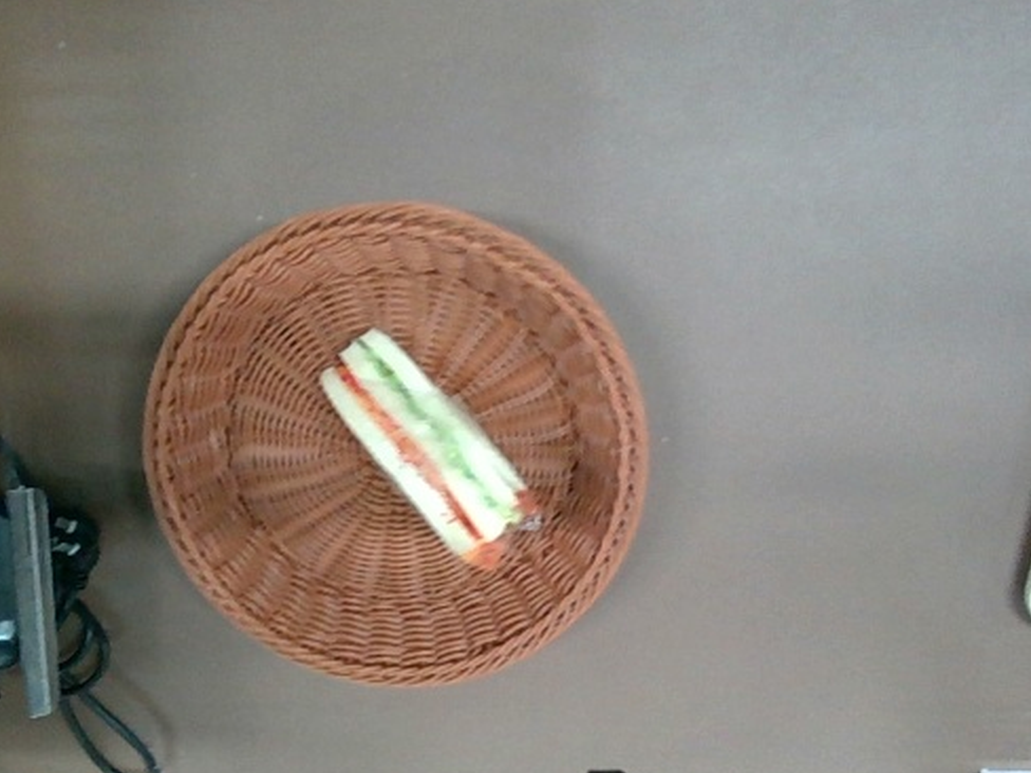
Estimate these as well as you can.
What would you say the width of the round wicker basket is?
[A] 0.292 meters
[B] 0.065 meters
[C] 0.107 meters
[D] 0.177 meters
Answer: A
